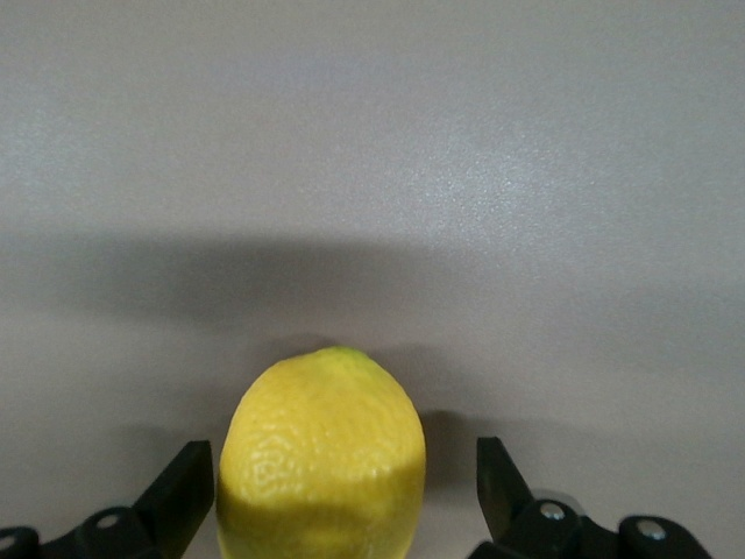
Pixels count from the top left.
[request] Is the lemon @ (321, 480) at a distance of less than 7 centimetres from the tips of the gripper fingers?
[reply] Yes
